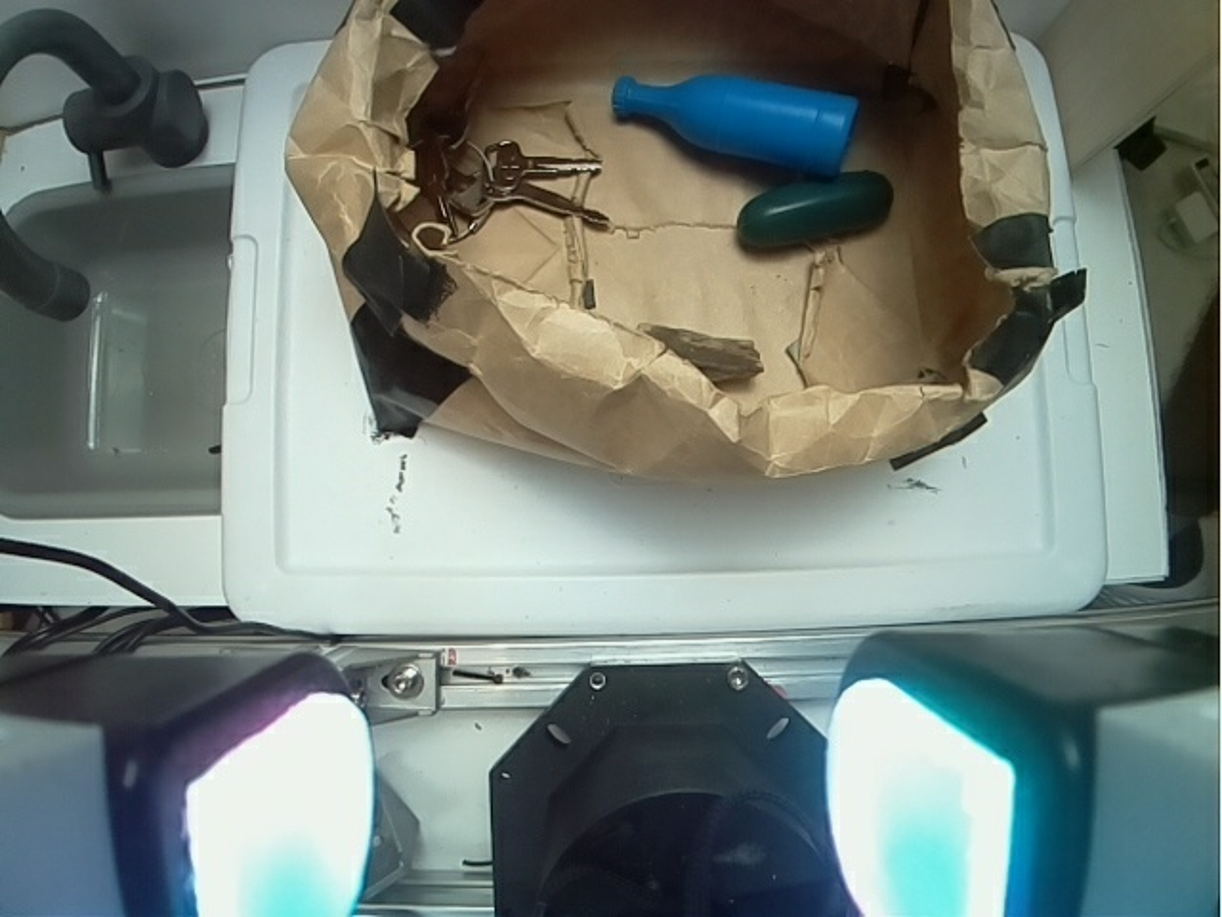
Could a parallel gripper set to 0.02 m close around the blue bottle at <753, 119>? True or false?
False
